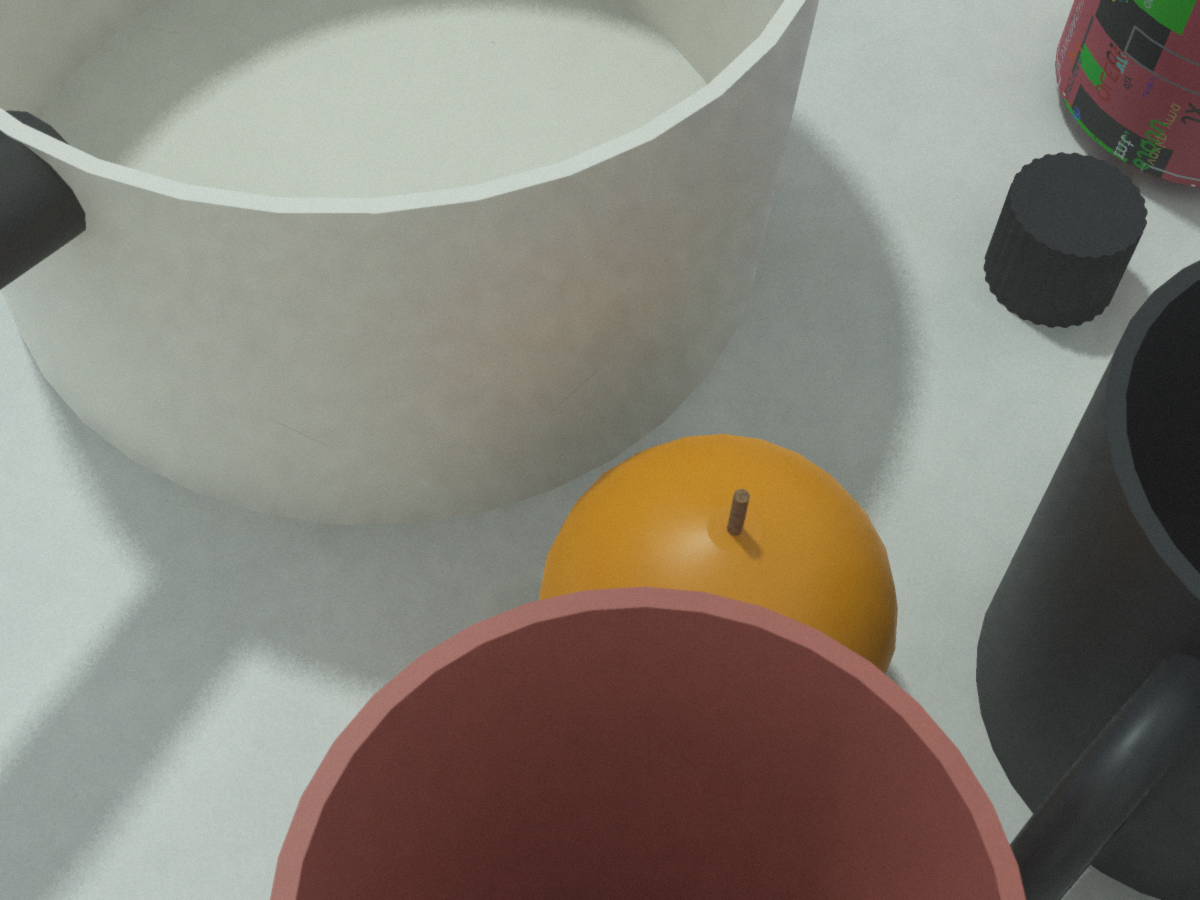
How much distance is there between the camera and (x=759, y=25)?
36.1cm

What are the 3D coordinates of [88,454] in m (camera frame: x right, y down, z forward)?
(-0.101, 0.001, 0.344)

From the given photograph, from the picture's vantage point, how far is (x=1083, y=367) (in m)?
0.366

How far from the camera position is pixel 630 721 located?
0.808 feet

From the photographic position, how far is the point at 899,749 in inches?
8.76

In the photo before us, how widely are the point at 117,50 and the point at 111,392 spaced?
113 millimetres

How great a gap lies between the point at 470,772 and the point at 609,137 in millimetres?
189

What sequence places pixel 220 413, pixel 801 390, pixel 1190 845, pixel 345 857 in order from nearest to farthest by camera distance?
pixel 345 857 → pixel 1190 845 → pixel 220 413 → pixel 801 390

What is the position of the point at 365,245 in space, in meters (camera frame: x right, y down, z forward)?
(-0.036, -0.031, 0.263)

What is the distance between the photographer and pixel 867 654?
279 millimetres

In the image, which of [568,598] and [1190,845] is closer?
[568,598]

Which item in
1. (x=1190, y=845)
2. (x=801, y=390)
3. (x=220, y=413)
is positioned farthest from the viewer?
(x=801, y=390)

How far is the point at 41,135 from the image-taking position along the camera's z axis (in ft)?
0.861

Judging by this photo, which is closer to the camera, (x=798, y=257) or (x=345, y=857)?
(x=345, y=857)

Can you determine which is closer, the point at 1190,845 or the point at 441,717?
the point at 441,717

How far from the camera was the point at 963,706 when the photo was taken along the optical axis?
1.057 ft

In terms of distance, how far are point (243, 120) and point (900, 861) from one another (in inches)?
9.26

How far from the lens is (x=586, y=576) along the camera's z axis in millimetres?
280

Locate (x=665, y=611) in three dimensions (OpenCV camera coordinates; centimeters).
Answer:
(0.9, 2.1, 22.6)

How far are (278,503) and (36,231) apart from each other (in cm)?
8.7

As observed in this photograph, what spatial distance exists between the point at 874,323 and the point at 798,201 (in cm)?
3.6

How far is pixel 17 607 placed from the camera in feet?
1.065

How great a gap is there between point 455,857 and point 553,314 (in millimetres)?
92
